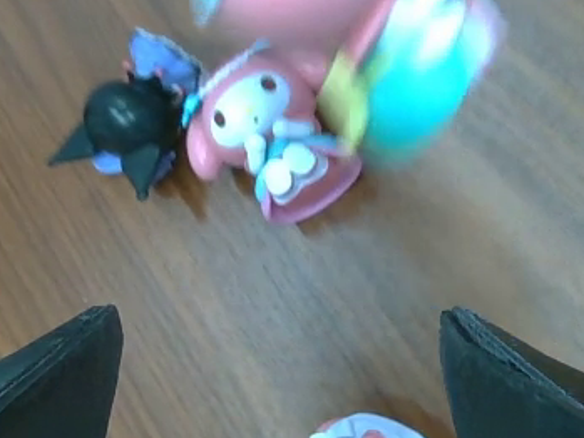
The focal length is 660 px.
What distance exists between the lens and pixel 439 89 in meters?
0.113

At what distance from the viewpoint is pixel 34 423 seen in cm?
9.8

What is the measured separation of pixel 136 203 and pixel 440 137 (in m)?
0.122

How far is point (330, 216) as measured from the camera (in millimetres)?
236

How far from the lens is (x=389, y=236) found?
0.228 meters

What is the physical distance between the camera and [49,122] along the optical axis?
0.290 meters

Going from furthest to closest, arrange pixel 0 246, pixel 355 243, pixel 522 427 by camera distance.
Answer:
pixel 0 246
pixel 355 243
pixel 522 427

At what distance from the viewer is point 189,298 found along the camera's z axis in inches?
9.82

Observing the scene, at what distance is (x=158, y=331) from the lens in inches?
9.90

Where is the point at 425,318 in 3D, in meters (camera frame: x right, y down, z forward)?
(0.044, 0.033, 0.218)

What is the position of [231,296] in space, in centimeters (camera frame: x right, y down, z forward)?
(-2.2, 2.9, 24.4)

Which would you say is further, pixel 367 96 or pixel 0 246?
pixel 0 246

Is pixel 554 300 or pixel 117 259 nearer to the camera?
pixel 554 300

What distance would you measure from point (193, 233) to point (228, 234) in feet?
0.049

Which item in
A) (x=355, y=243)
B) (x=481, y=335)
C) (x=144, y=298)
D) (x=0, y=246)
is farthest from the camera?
(x=0, y=246)

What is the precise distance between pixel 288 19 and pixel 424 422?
0.490ft

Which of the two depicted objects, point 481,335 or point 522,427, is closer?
point 522,427

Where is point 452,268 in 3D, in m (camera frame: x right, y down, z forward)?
(0.053, 0.016, 0.218)

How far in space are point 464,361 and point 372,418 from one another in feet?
0.249

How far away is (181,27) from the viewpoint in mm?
275

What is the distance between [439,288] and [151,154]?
11.2cm

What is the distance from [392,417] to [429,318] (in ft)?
0.114

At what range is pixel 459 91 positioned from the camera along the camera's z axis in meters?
0.115
